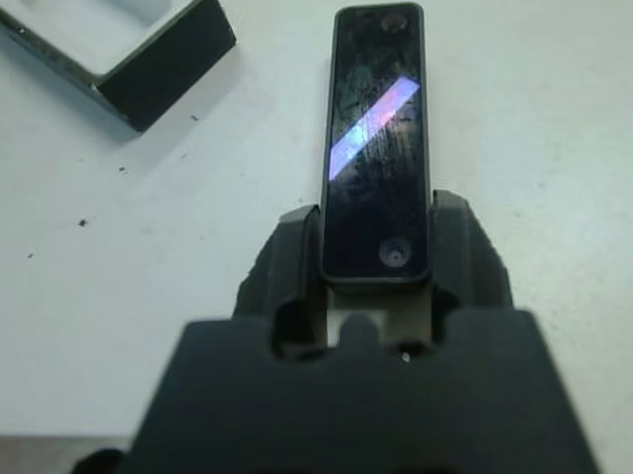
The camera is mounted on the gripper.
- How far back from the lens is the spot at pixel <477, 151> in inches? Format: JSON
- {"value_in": 4.6}
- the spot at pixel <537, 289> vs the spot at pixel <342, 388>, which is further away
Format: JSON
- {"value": "spot at pixel <537, 289>"}
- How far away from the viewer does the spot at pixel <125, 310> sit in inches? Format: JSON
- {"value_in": 4.7}
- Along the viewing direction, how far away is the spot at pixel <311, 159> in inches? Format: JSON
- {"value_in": 5.0}
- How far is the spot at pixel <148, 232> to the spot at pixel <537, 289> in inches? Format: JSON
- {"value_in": 4.4}
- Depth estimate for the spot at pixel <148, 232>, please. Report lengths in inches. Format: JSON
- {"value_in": 5.1}
